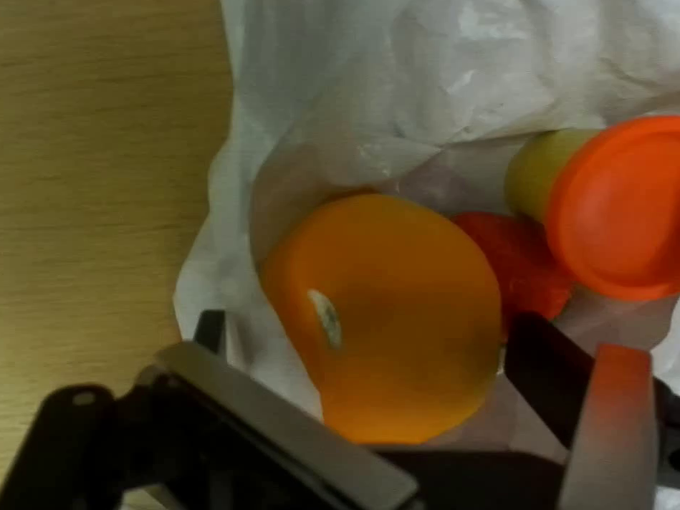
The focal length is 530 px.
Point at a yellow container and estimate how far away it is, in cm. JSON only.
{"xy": [636, 205], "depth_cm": 14.4}
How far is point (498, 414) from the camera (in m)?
0.210
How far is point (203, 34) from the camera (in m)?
0.186
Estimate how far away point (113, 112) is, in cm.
19.6
